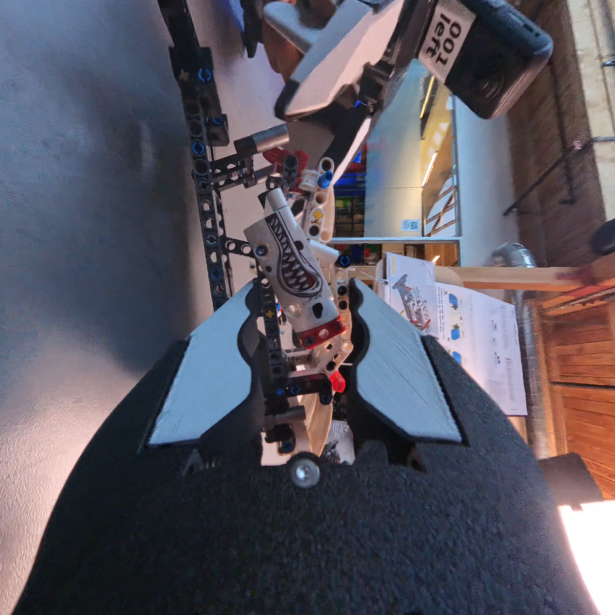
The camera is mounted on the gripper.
Input: Does the camera see the spot at (127, 207) at a greater distance than the spot at (16, 312)? Format: JSON
Output: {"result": true}
Input: Does the camera see the spot at (61, 270) at a greater distance than the spot at (185, 260)? Format: JSON
Output: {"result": false}
Input: Does the camera see the spot at (100, 339) at a greater distance than the spot at (573, 19)? Format: JSON
Output: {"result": false}
Input: Check: the spot at (224, 338) nearer than 20 cm to camera? Format: JSON
Output: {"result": true}
